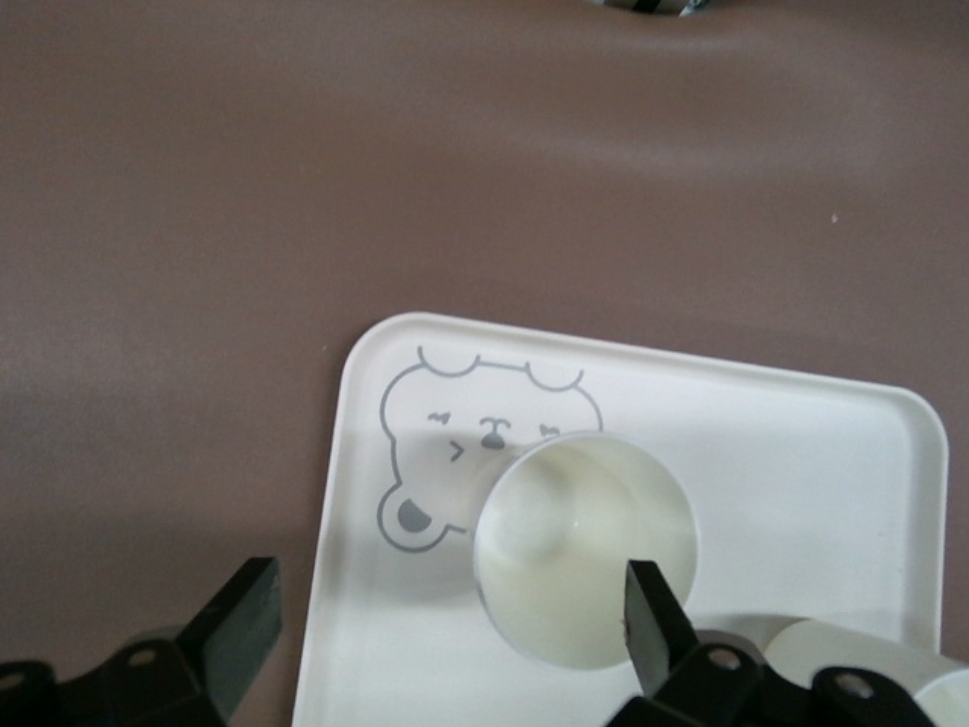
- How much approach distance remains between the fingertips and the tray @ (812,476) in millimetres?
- The tray is 132 mm ahead.
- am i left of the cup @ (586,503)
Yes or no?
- Yes
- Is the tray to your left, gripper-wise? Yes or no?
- No
